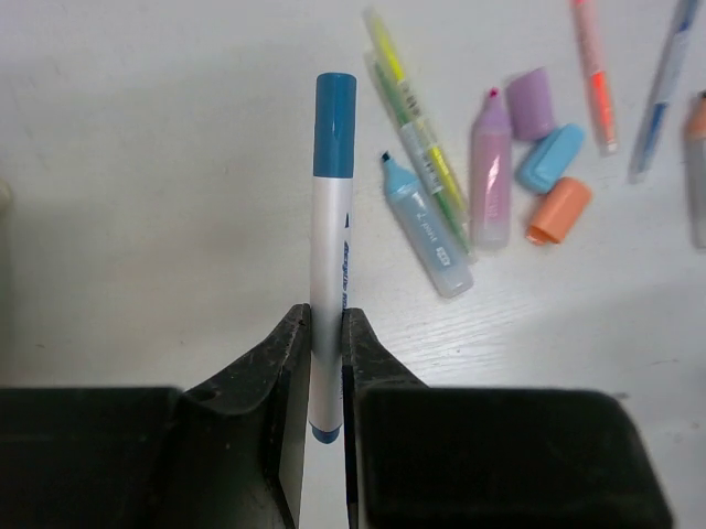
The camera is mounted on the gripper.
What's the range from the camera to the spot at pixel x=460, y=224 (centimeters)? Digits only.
28.7
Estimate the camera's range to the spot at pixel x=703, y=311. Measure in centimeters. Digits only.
29.8
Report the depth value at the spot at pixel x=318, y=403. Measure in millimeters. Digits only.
159
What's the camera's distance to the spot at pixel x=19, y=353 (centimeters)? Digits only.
28.7
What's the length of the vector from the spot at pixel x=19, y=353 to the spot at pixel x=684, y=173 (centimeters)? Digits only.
46.7
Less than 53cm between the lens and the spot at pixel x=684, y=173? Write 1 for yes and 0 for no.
1
